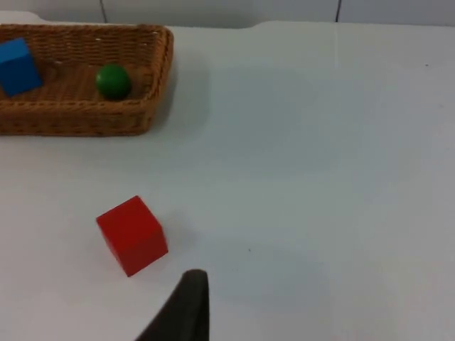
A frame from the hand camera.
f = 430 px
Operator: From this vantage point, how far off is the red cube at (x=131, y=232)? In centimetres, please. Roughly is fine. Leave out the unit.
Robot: 41
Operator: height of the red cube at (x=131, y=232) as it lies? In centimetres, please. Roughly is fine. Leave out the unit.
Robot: 5
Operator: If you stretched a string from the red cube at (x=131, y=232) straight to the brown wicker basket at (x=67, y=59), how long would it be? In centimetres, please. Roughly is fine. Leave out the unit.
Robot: 34
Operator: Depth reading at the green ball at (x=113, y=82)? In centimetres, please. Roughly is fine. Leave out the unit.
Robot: 56
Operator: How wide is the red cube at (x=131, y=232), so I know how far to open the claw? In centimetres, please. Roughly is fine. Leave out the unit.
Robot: 5
